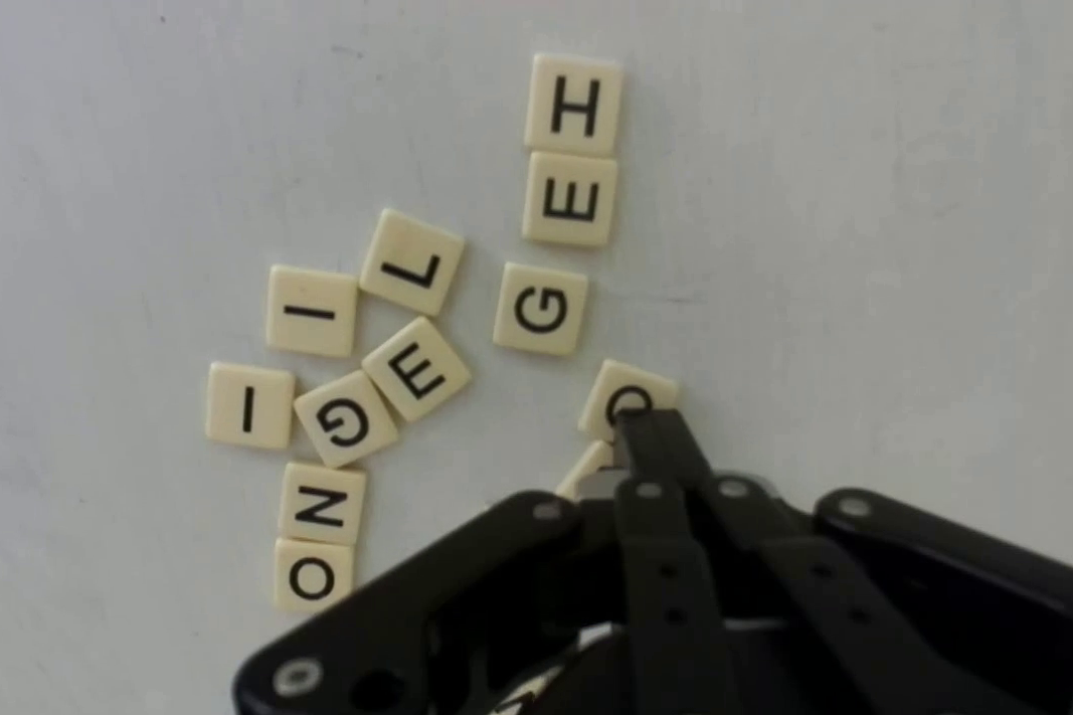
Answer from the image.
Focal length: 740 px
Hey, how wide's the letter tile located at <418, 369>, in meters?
Around 0.020 m across.
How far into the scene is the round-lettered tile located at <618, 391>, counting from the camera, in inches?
6.9 in, roughly.
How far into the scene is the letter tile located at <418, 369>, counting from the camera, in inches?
6.6 in or so.
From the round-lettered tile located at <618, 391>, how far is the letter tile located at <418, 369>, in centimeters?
I get 4.8 cm.
